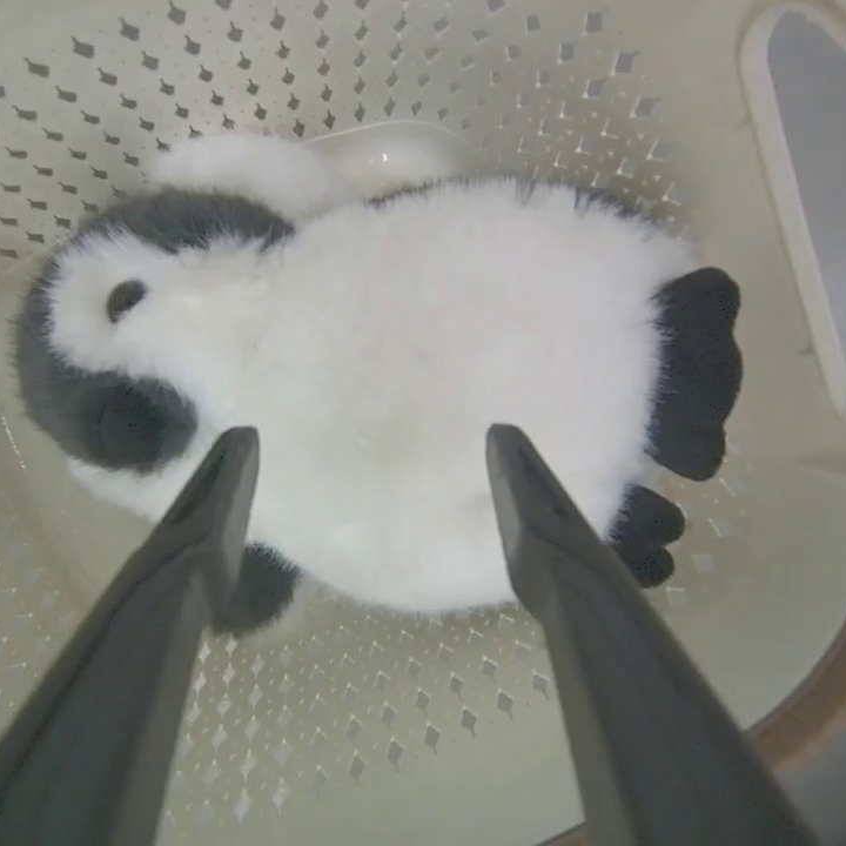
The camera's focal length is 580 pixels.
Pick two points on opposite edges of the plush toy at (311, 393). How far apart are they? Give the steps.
Actual span ≈ 20.5 cm
Edge pixels: (14, 345), (720, 460)
Span in the image = √((720 − 14)² + (460 − 345)²) = 715 px
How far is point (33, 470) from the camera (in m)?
0.257
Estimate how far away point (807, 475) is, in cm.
14.4
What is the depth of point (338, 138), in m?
0.236
